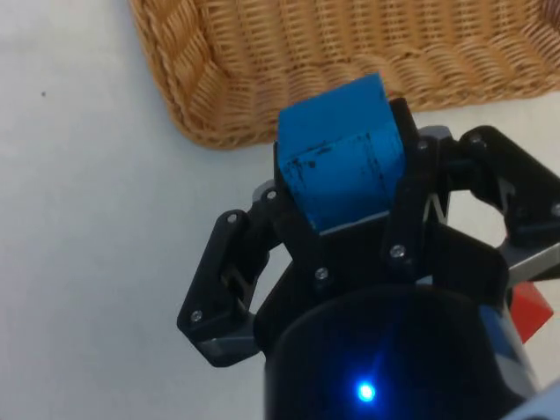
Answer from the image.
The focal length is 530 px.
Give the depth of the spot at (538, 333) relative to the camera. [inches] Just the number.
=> 20.5
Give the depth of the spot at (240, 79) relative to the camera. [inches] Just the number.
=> 15.8
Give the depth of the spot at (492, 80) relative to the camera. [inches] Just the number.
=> 14.3
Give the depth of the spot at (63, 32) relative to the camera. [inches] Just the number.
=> 15.7
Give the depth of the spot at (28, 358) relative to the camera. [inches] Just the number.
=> 21.1
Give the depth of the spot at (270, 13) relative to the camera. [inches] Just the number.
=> 15.0
